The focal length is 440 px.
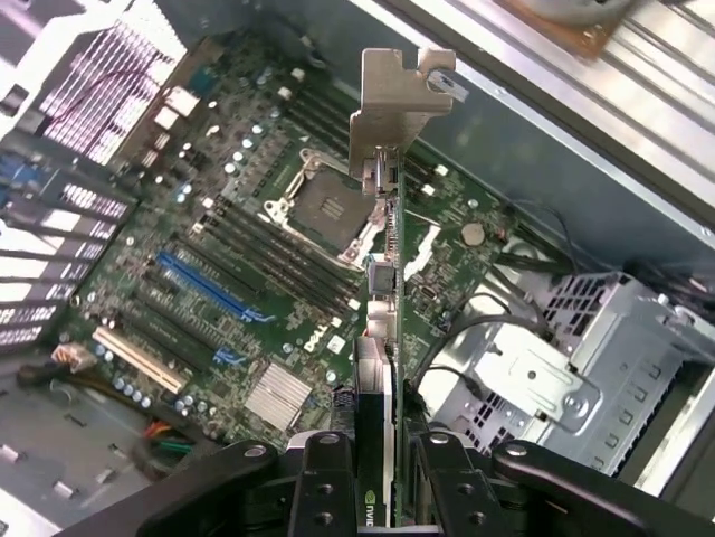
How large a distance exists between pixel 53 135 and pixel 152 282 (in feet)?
0.454

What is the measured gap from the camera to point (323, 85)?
386mm

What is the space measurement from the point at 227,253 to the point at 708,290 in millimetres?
355

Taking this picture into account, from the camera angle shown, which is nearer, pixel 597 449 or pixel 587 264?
pixel 597 449

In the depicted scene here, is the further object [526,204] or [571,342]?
[526,204]

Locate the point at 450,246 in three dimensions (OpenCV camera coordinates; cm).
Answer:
(8.2, -2.4, 38.5)

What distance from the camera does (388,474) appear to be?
0.425ft

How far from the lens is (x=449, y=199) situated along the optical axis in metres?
0.387

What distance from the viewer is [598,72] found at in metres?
0.420

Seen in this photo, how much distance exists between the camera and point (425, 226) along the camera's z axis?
1.259 ft

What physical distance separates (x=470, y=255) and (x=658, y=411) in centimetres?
17.7

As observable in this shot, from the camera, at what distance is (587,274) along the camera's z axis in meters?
0.362

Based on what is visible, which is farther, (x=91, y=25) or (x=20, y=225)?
(x=20, y=225)

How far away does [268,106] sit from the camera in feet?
1.267

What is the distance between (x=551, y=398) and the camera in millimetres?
301

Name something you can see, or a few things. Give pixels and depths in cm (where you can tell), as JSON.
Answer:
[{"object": "gpu", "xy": [381, 324]}, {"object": "motherboard", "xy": [251, 169], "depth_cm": 38.4}]

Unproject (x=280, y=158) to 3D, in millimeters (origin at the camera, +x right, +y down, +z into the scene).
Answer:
(-66, -101, 384)

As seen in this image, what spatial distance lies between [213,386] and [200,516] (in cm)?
31.2
